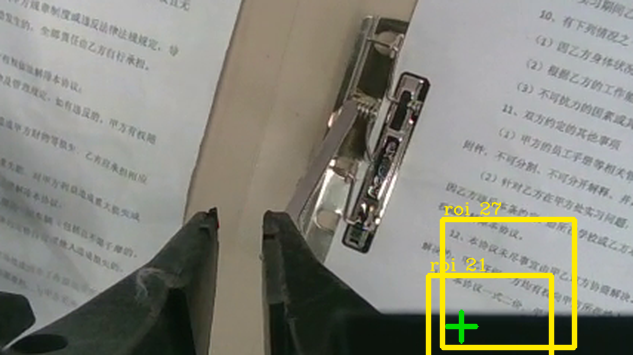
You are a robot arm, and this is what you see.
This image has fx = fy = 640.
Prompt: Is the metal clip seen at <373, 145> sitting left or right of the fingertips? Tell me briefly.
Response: To line up with the metal clip seen at <373, 145>, the gripper must shift right.

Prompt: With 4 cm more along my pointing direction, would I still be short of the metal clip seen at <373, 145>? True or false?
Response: True.

